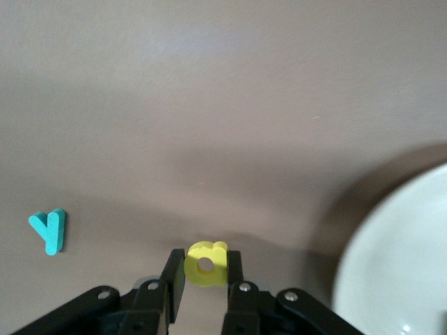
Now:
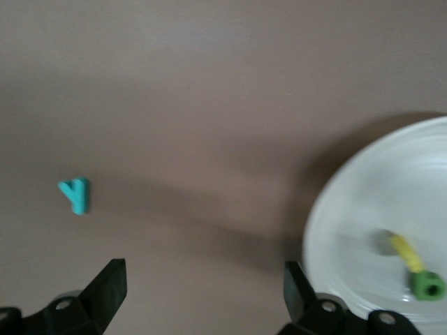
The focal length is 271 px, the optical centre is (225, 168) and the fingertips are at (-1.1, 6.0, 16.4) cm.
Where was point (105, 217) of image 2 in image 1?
[85, 257]
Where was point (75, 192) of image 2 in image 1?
[49, 228]
